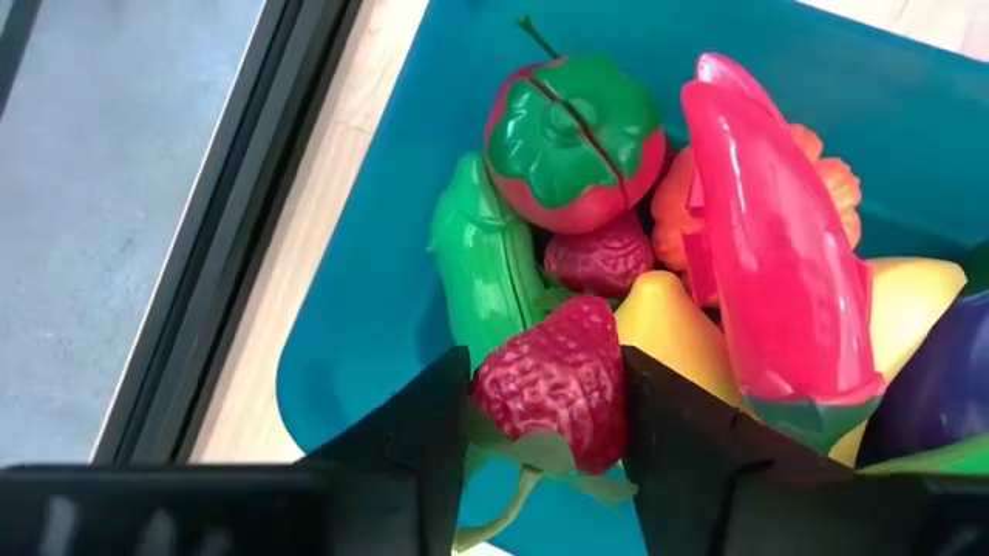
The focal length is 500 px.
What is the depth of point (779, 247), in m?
0.095
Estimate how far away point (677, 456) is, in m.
0.072
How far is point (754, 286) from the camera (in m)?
0.097
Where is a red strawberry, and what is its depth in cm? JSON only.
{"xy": [547, 386], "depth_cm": 8.6}
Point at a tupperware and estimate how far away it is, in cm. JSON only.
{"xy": [890, 94], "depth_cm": 15.2}
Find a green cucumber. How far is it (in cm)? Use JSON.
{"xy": [479, 232], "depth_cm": 13.6}
